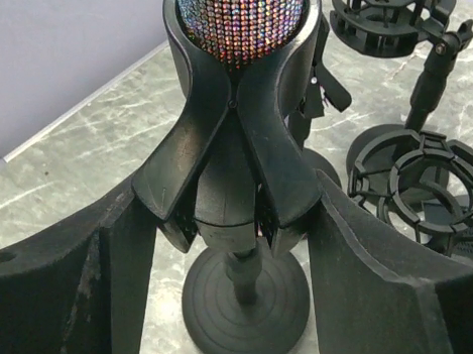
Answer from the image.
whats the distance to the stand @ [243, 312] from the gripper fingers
25.8 centimeters
